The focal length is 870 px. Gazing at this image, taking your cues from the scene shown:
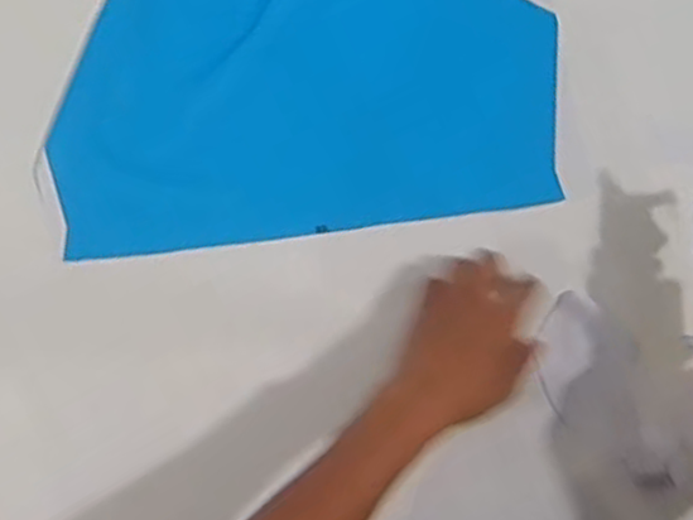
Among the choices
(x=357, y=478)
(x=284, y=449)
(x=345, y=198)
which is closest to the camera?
(x=357, y=478)

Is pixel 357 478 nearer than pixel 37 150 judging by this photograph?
Yes

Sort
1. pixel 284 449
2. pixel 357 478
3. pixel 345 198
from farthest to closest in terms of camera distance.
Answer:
pixel 345 198
pixel 284 449
pixel 357 478

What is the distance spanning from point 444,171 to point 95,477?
365 millimetres

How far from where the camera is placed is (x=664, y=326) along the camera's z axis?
0.688 metres

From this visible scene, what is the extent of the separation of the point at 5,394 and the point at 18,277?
0.294ft

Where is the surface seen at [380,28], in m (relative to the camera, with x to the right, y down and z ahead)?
(0.029, -0.196, 0.729)

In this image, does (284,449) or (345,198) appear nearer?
(284,449)

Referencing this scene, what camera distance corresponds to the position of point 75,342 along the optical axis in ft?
2.233

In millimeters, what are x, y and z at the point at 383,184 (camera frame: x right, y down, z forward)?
(32, -64, 735)

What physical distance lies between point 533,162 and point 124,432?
15.19 inches

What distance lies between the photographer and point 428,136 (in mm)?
730

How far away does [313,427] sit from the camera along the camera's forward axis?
65.8 cm

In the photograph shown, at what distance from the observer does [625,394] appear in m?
0.668

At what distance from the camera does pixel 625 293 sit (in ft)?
2.260

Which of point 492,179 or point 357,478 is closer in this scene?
point 357,478

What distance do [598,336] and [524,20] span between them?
26.8cm

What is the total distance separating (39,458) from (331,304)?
0.807 ft

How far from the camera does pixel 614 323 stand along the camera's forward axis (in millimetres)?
681

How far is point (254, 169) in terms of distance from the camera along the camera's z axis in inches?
28.65

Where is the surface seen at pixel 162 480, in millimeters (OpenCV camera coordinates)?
(-137, 165, 668)

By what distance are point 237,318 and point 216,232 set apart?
86 mm

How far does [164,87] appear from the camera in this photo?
0.715m
